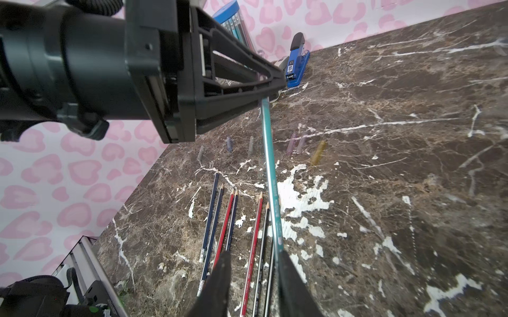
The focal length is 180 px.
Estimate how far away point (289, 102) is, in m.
0.437
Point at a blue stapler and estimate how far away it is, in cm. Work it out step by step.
Location: (299, 55)
Opposite edges: (292, 86), (303, 35)
Size in the image = sqrt((303 - 292)^2 + (86 - 35)^2) = 52 px
True size: about 14.6 cm
Depth = focal length * true size / size in the image = 180 * 14.6 / 52 = 50.5 cm
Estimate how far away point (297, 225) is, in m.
0.260
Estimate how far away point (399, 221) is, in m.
0.209
